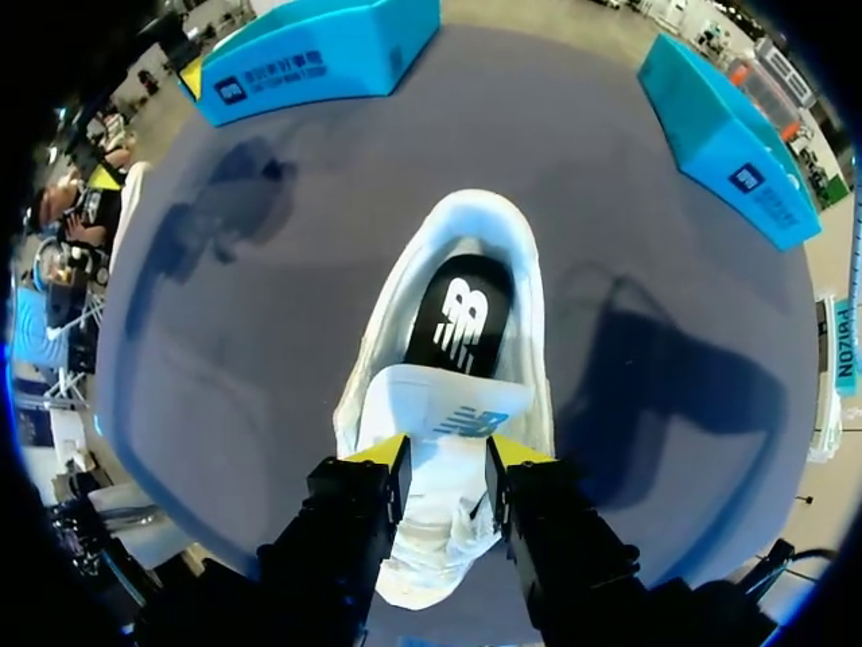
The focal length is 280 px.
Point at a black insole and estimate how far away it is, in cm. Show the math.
Location: (453, 343)
Edges: (420, 303), (503, 325)
Size in pixels = √((503 - 420)² + (325 - 303)²) = 86 px
Physical size ≈ 4.5 cm
Distance = focal length × physical size / size in pixels = 280 × 4.5 / 86 = 14.7 cm
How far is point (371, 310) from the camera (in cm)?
22.4
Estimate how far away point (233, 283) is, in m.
0.23
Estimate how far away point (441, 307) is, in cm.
14.9
